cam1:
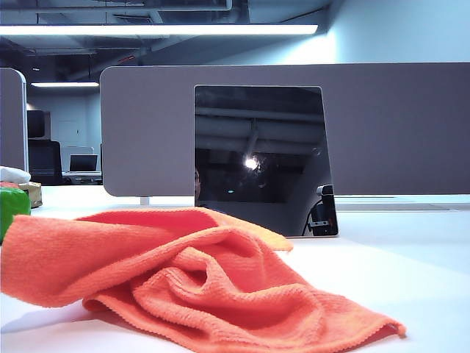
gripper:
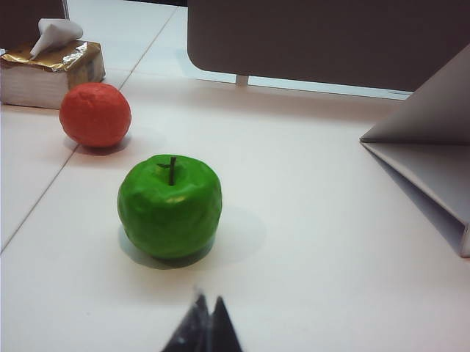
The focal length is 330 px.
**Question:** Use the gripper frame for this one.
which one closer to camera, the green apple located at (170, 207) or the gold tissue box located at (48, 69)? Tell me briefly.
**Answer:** It's the green apple.

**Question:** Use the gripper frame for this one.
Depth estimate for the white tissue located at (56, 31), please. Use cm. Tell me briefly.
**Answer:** Roughly 46.6 cm from the viewpoint.

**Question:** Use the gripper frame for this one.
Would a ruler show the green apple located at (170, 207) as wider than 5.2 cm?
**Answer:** Yes.

